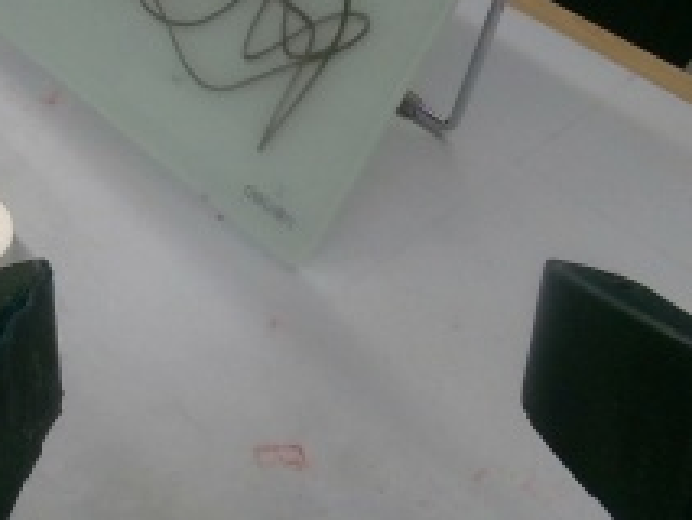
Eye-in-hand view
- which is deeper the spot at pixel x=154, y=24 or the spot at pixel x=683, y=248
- the spot at pixel x=683, y=248
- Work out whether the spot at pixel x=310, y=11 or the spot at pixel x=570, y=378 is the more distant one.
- the spot at pixel x=310, y=11
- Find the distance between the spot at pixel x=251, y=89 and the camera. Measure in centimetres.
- 23.5 cm
